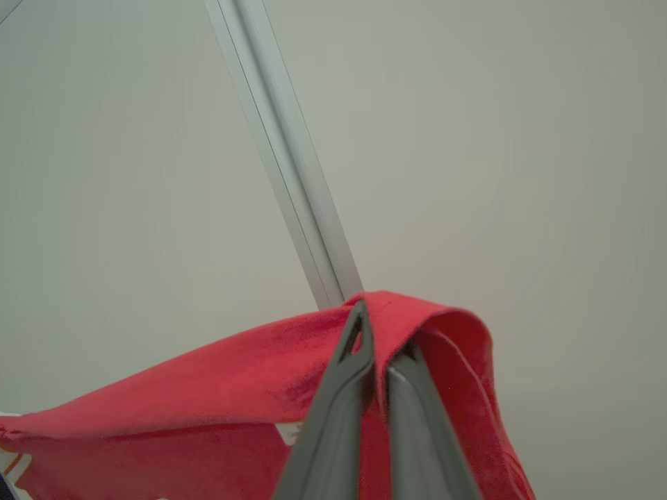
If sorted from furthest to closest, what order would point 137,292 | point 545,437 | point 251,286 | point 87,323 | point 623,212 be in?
point 87,323
point 137,292
point 251,286
point 545,437
point 623,212

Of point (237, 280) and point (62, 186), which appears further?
point (62, 186)

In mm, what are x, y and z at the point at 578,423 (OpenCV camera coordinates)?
(263, 187, 326)

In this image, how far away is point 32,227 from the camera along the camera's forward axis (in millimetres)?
625

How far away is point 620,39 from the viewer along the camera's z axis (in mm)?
280

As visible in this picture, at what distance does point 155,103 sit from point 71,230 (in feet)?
0.978

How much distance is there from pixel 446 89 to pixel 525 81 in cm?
7.5

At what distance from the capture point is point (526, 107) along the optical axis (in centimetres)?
32.0

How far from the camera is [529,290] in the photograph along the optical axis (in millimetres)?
336

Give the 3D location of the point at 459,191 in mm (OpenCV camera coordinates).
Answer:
(134, -62, 356)

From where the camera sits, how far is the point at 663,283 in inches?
11.11

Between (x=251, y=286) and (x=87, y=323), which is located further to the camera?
(x=87, y=323)

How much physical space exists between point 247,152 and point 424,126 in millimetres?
225

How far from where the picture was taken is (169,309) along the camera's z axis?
573mm

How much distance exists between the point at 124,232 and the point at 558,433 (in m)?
0.674

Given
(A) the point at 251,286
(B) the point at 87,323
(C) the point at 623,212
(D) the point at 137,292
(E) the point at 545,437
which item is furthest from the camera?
(B) the point at 87,323

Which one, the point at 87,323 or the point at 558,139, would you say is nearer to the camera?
the point at 558,139

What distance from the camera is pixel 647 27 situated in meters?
0.270

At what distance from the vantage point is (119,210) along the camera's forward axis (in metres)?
0.580

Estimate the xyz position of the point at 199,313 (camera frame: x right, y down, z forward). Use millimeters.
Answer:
(-205, 99, 547)

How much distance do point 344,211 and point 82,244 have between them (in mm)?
504

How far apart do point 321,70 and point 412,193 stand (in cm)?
17.5

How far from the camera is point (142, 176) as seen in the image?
54.8 cm
